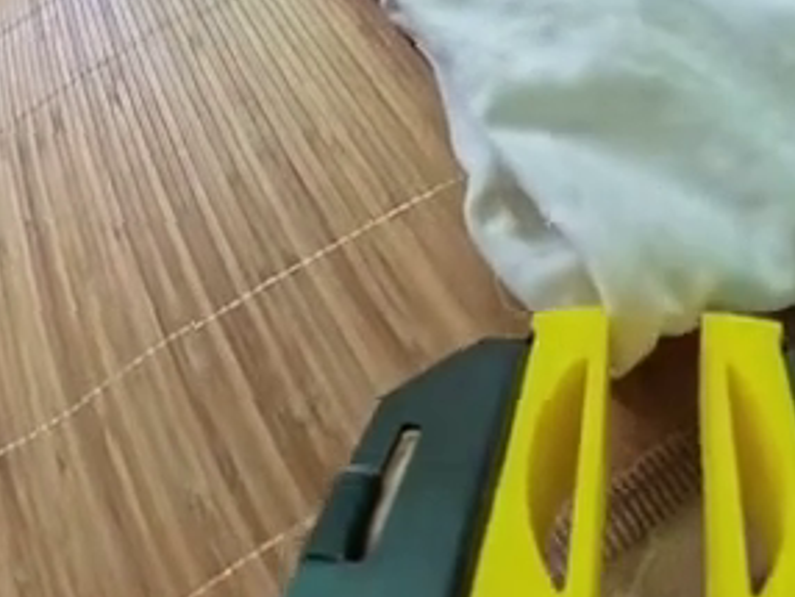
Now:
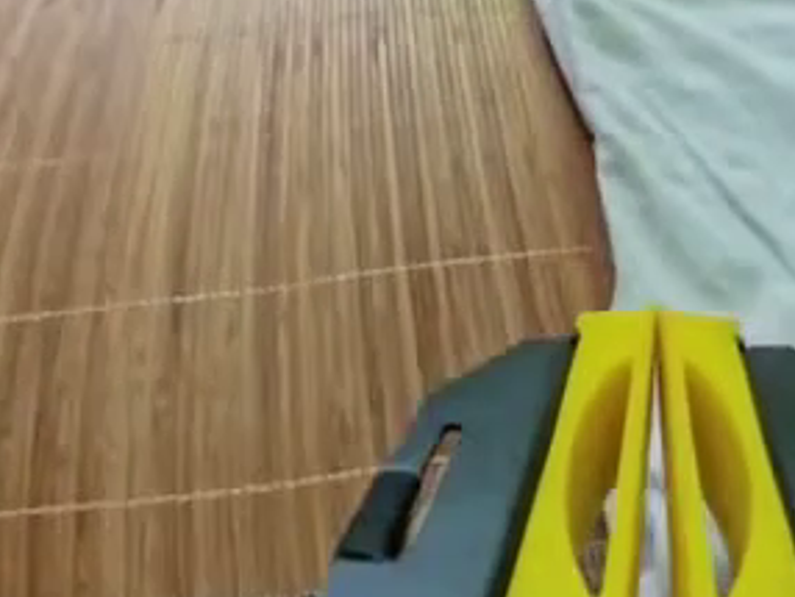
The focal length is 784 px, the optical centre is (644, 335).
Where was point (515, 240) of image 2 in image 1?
[320, 232]
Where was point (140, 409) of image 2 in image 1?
[4, 589]
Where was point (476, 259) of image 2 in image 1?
[286, 271]
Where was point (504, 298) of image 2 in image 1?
[329, 299]
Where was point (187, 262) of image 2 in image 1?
out of view
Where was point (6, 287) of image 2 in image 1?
out of view
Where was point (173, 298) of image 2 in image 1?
out of view
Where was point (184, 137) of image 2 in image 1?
out of view
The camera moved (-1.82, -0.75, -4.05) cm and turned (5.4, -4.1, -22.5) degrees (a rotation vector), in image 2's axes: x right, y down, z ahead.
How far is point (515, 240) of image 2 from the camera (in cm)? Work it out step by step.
Same point in image 1: (320, 232)
Lens distortion: too large to triangulate
Depth ≈ 25.3 cm
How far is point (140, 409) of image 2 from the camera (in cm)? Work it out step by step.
Same point in image 1: (4, 589)
Lens distortion: too large to triangulate
Depth ≈ 20.0 cm
